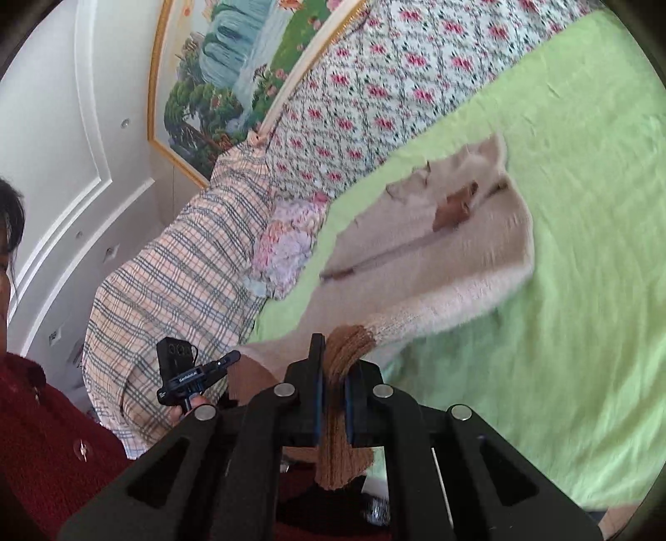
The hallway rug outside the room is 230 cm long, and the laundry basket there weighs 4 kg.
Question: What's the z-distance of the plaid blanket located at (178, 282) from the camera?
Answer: around 73.4 centimetres

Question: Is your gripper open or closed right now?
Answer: Mostly closed, pinching brown fabric

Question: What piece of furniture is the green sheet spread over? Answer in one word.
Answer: Bed

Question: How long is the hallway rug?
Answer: The hallway rug is 230 cm long.

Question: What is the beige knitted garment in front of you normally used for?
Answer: Wearing to keep warm

